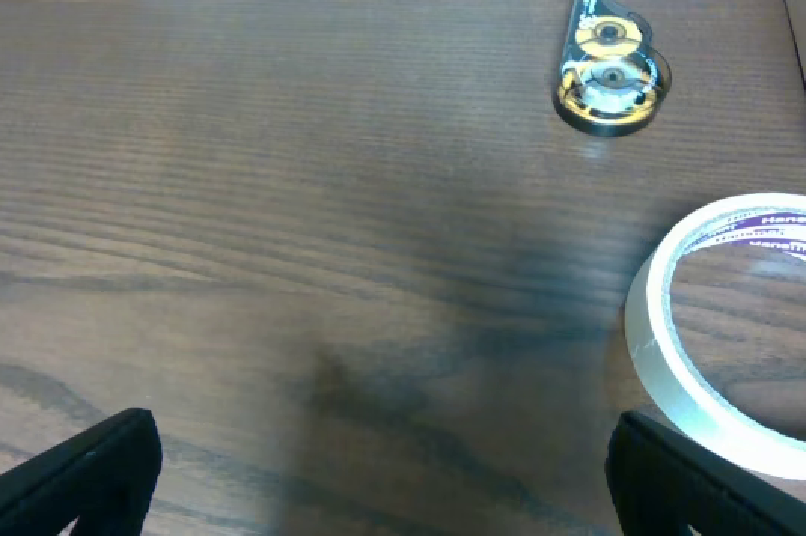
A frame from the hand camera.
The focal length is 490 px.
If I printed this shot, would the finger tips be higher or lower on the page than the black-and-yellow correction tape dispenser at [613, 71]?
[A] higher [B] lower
[B]
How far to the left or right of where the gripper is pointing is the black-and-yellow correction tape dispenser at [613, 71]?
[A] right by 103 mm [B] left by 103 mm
[A]
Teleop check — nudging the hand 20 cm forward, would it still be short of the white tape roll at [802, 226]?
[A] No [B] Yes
[A]
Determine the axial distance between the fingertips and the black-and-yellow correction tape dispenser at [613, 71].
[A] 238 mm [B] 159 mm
[B]
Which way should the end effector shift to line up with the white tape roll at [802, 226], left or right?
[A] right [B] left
[A]
